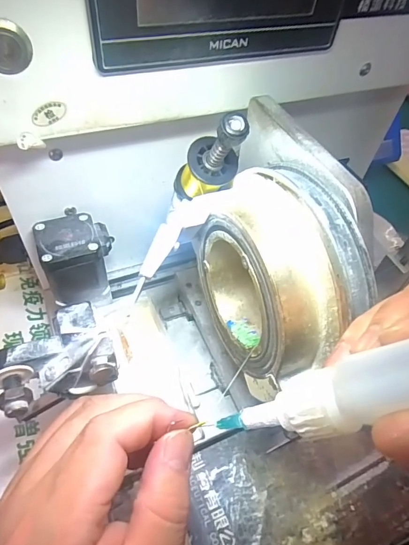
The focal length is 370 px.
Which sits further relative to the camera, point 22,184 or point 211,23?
point 22,184

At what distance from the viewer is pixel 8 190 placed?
0.250m

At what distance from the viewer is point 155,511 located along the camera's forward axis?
146 millimetres

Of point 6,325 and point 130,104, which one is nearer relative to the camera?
point 130,104

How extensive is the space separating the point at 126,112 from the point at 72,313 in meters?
0.116

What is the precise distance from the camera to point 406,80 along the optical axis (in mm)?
279

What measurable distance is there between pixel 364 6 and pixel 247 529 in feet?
1.101

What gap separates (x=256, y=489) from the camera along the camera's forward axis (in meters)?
0.271

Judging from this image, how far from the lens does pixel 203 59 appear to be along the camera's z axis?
0.638 feet

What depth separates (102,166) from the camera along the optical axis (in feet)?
0.886

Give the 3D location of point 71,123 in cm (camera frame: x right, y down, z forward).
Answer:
(-7.0, -7.9, 19.7)

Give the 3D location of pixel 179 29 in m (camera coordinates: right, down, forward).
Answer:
(-0.012, -0.116, 0.178)

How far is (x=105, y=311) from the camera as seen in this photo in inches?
12.22

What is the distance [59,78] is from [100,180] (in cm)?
10.4

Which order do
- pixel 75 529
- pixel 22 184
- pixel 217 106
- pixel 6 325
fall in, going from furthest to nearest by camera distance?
pixel 6 325 → pixel 22 184 → pixel 217 106 → pixel 75 529

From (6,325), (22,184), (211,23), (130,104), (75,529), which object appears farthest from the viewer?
(6,325)

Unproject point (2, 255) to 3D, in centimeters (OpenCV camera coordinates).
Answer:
(-17.9, -1.5, 33.1)

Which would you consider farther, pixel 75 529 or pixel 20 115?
pixel 20 115

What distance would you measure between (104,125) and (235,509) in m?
0.266

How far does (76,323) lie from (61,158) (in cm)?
11.7

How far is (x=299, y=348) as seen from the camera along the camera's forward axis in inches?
6.50

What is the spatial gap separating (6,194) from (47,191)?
26 mm

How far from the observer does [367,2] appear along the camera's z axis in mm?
211
